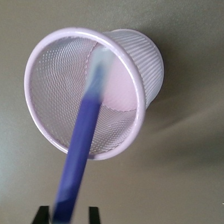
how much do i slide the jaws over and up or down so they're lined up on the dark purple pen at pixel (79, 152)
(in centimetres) right 0.9, up 5.5
